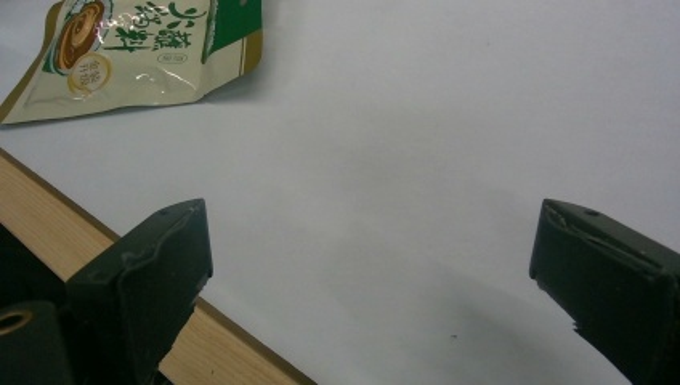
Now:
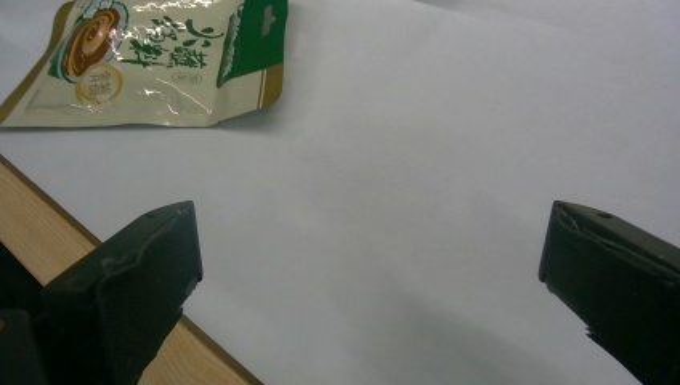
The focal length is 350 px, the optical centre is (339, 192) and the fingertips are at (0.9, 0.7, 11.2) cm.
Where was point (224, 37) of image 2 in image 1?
[207, 15]
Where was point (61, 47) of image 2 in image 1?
[53, 43]
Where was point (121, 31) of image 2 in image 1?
[106, 20]
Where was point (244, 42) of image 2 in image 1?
[223, 15]
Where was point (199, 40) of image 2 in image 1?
[183, 22]
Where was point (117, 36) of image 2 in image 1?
[103, 25]
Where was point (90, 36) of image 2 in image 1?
[77, 28]
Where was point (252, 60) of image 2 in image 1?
[232, 30]
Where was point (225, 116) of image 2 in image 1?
[210, 88]
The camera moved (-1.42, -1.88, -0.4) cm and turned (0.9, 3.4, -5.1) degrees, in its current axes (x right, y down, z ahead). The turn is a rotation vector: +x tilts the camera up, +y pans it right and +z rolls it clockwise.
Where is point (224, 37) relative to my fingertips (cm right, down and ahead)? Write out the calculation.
Match in image 1: (207, 15)
Lens distortion: small
Corrected for the turn = (207, 15) rotated by (-0.9, -3.4, 5.1) degrees = (200, 6)
Shift in y = 6 − 37 = -31 px
Pixels from centre = 6 − 192 = -186 px
Depth = (focal length × move down − pixels from centre × move ahead) ÷ shift = (350 × (-1.88) − (-186) × (-0.4)) ÷ (-31) = (-658 − 74.4) ÷ (-31) = -732.4 ÷ (-31) = 23.6 cm
Right of the camera = (x − centre x) × depth ÷ focal length = (224 − 339) × 23.6 ÷ 350 = -7.8 cm
Down from the camera = (y − centre y) × depth ÷ focal length = (37 − 192) × 23.6 ÷ 350 = -10.5 cm
Offset = (right, down, depth) − fingertips = (-7.8, -10.5, 23.6) − (0.9, 0.7, 11.2) = (-8.7, -11.2, 12.4) cm
Between the fingers? no
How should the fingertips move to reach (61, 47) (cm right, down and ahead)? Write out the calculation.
Match in image 1: (53, 43)
Lens distortion: small
Corrected for the turn = (53, 43) rotated by (-0.9, -3.4, 5.1) degrees = (34, 15)
Shift in y = 15 − 47 = -32 px
Pixels from centre = 15 − 192 = -177 px
Depth = (focal length × move down − pixels from centre × move ahead) ÷ shift = (350 × (-1.88) − (-177) × (-0.4)) ÷ (-32) = (-658 − 70.8) ÷ (-32) = -728.8 ÷ (-32) = 22.8 cm
Right of the camera ≈ -18.3 cm
Down from the camera ≈ -9.5 cm
Offset = (right, down, depth) − fingertips = (-18.3, -9.5, 22.8) − (0.9, 0.7, 11.2) = (-19.2, -10.2, 11.6) cm
Between the fingers? no
